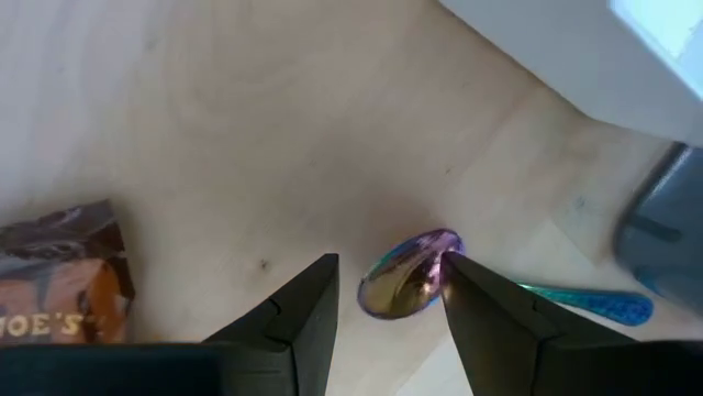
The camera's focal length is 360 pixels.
What left-right and up-down translation of the end effector aligns it with the iridescent spoon at (409, 279), leaving depth alone, in centimeters? Count left and down as positive. [-0.7, 0.7]
In this wrist-cam shot, is the orange-brown snack bag at (60, 274) on the left or the right side of the fingers? left
What depth does the camera see the iridescent spoon at (409, 279) at, in centimeters? 11.4
